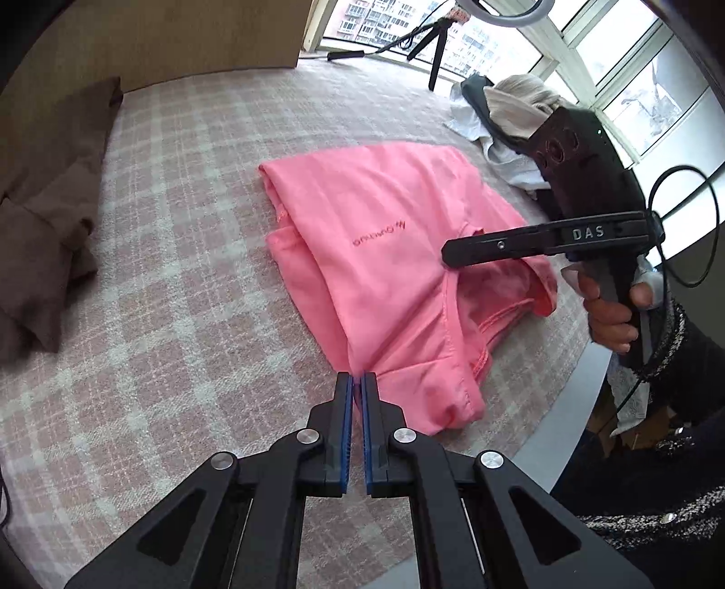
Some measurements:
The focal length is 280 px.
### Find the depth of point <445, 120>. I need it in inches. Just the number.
15.9

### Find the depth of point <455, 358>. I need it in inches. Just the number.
6.3

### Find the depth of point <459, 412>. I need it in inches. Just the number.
5.9

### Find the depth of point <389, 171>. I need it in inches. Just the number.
9.2

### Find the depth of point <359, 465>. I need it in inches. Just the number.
6.2

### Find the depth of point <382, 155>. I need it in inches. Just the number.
9.6

